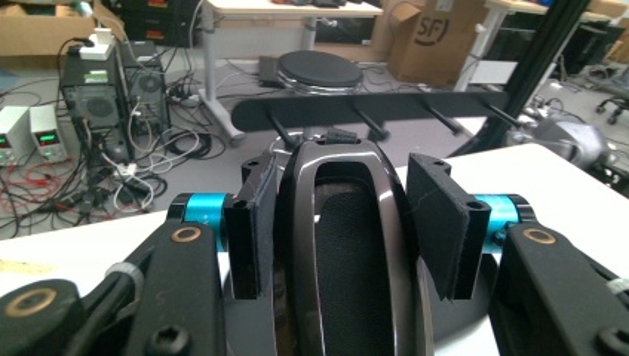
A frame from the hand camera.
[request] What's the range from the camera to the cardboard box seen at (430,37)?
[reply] Close to 2.4 m.
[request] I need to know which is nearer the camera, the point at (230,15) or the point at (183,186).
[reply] The point at (230,15) is the nearer one.
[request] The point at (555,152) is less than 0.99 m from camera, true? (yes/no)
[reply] no
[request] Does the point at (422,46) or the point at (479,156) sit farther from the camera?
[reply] That would be the point at (422,46).
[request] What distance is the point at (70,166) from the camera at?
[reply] It's roughly 1.3 m from the lens.
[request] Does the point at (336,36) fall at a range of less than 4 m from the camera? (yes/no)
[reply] yes
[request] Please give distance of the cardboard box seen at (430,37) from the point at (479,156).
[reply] approx 2.2 m
